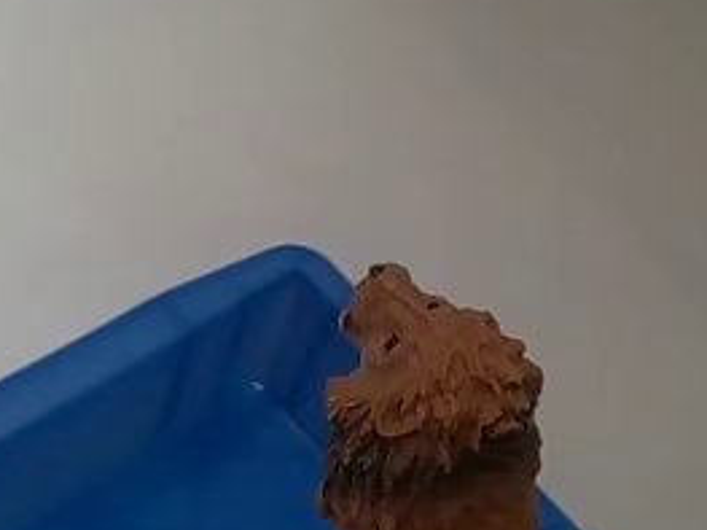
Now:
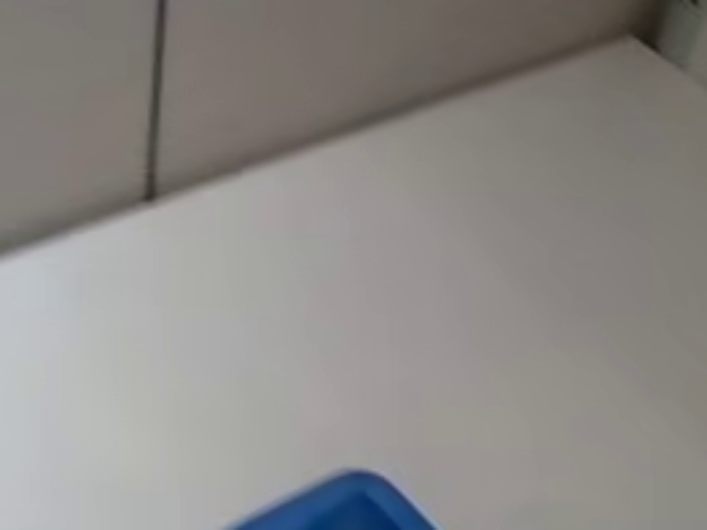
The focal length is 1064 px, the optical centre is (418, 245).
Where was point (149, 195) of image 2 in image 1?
out of view
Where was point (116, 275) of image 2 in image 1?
[30, 30]
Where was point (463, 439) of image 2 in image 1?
[402, 231]
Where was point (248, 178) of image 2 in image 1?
out of view
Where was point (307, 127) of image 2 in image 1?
out of view
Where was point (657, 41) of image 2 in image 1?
out of view
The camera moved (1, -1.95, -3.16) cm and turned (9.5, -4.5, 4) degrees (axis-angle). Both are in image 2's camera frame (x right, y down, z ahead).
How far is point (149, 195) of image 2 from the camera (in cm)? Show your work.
In image 1: out of view, so can't triangulate
Depth by eye ≈ 56.8 cm
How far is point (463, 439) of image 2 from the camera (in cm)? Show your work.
In image 1: (402, 231)
Lens distortion: small
With the camera's turn undone = (402, 231) rotated by (-9.5, 4.5, -4) degrees = (491, 407)
Shift in y = 407 - 439 = -32 px
Pixels from centre = 407 - 245 = 162 px
Depth = (focal length * move down - pixels from centre * move ahead) / shift = (1064 * (-1.95) - 162 * (-3.16)) / (-32) = (-2074.8 - (-511.92)) / (-32) = -1562.88 / (-32) = 48.8 cm
